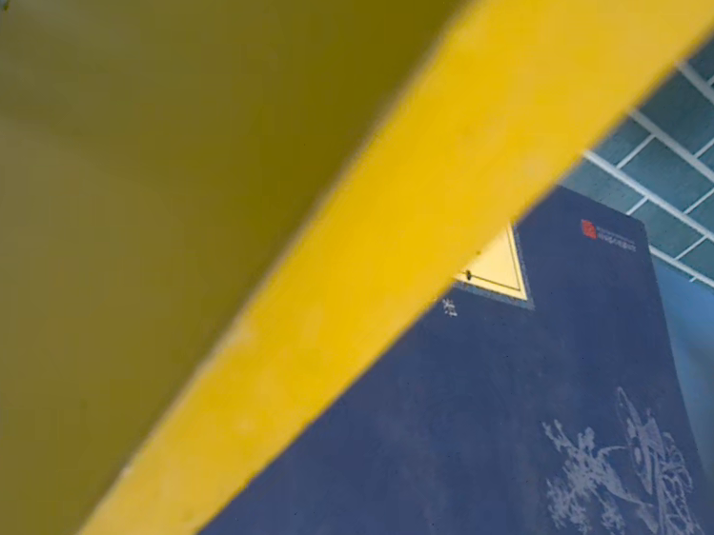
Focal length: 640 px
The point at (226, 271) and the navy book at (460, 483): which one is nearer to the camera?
point at (226, 271)
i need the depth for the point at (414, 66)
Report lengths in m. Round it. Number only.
0.03
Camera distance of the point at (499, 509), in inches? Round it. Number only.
5
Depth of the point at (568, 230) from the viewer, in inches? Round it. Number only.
8
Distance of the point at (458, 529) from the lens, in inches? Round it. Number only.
5
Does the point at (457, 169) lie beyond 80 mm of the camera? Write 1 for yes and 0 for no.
0
